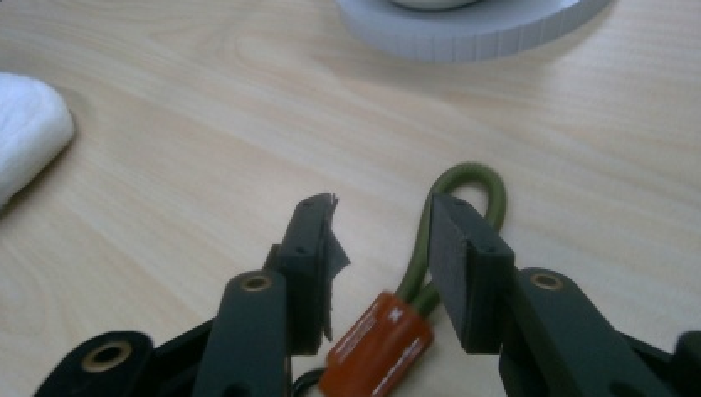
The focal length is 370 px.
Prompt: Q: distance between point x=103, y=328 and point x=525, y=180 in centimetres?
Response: 19.2

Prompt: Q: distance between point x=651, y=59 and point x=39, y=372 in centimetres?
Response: 30.1

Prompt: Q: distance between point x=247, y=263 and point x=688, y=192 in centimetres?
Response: 17.1

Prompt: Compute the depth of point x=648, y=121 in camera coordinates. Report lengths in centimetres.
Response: 14.8

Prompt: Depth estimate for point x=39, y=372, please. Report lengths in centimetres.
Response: 15.6

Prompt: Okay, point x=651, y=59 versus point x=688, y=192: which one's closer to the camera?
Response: point x=688, y=192

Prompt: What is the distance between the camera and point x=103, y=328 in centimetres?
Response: 16.0

